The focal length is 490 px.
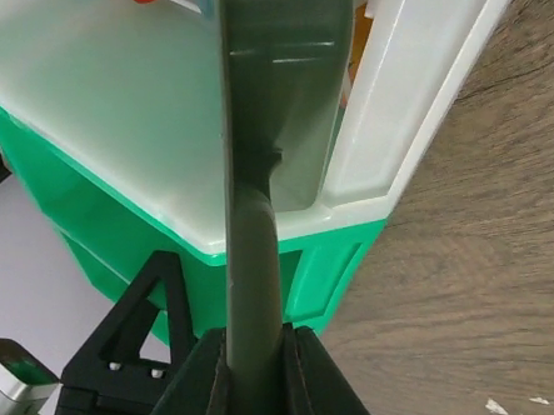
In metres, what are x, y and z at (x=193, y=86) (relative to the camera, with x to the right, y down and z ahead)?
(-0.032, -0.046, 0.181)

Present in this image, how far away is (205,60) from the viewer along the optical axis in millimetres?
186

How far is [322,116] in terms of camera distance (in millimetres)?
102

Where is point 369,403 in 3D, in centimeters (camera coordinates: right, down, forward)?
(8.2, 17.4, 44.9)

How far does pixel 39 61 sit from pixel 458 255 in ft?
0.631

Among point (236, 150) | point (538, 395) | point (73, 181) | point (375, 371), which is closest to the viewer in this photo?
point (236, 150)

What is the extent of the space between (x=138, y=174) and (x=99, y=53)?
5.8cm

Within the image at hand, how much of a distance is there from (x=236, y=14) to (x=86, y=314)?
746 mm

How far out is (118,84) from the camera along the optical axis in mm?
180

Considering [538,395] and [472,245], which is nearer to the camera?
[472,245]

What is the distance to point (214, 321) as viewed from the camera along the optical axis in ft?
0.854

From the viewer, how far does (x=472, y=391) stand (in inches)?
12.21

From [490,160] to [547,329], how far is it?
9.6cm

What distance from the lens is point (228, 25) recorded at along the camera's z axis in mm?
82

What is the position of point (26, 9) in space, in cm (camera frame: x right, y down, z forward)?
(-10.4, -8.2, 19.1)

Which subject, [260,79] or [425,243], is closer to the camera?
[260,79]

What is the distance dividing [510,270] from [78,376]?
0.649 ft

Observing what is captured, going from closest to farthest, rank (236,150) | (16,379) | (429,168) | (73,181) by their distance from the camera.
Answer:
(236,150), (429,168), (16,379), (73,181)

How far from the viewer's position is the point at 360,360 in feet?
1.259

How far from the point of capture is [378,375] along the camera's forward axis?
386mm

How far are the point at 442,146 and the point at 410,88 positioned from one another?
7.1 centimetres

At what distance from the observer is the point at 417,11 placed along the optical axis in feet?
0.311

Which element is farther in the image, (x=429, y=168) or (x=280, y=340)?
(x=429, y=168)
